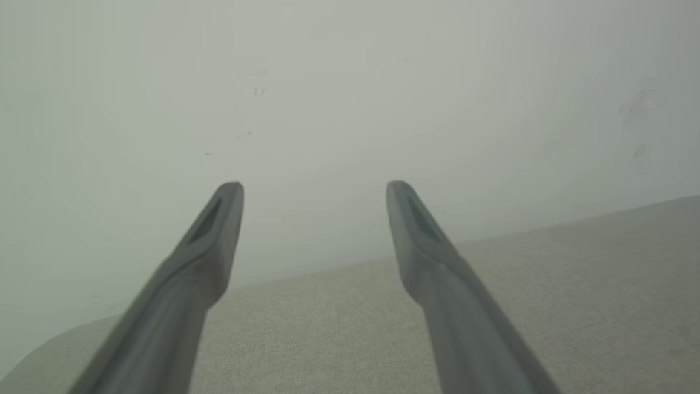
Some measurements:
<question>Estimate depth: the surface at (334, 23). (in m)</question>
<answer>0.568m</answer>
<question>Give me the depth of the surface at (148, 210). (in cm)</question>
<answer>62.0cm</answer>
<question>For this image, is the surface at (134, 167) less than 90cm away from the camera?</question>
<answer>yes</answer>
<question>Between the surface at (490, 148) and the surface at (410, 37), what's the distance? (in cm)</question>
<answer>26.0cm</answer>
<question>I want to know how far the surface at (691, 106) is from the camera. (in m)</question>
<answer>0.753m</answer>
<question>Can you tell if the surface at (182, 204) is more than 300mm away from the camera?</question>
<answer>yes</answer>
